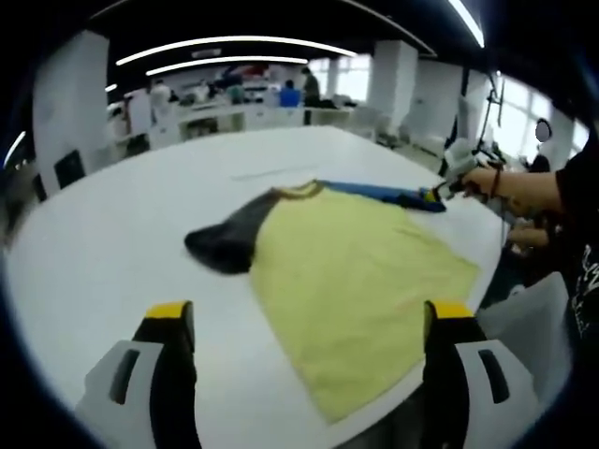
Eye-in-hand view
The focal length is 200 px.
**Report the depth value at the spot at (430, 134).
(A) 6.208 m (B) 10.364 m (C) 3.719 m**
(C)

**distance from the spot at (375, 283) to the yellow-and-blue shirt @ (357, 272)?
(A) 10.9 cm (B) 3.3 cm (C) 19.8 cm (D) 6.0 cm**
(B)

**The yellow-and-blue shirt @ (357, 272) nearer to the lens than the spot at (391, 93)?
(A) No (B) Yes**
(B)

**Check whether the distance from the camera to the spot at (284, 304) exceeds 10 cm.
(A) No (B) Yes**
(B)

